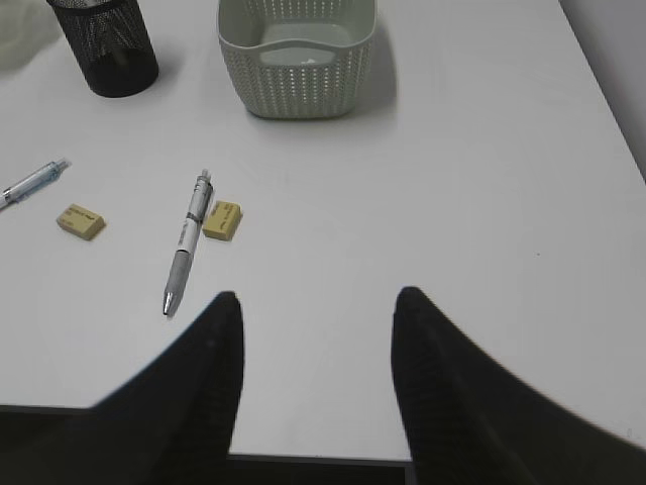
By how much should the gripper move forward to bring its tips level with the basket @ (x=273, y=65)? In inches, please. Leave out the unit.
14.0

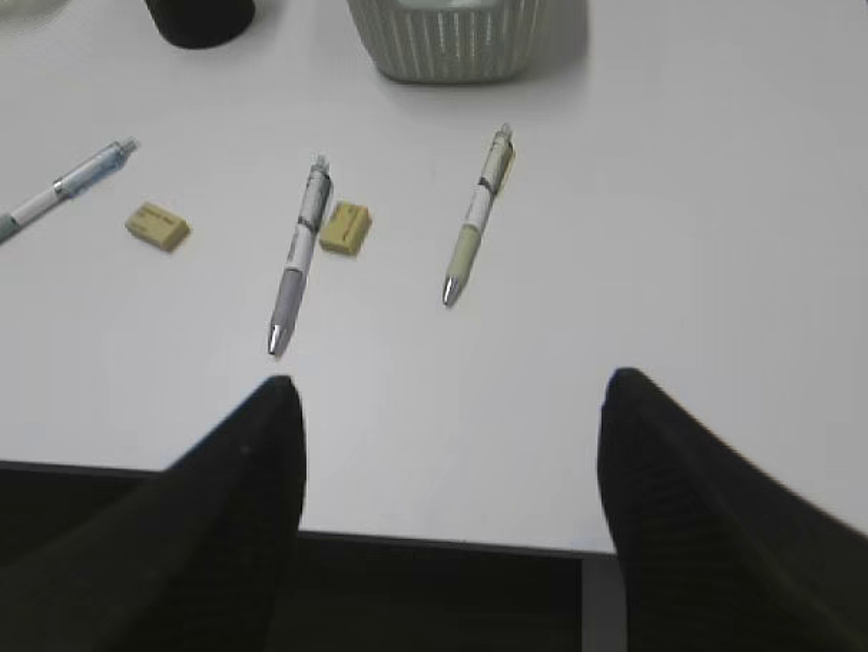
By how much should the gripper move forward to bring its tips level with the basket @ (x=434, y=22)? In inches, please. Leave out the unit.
15.0

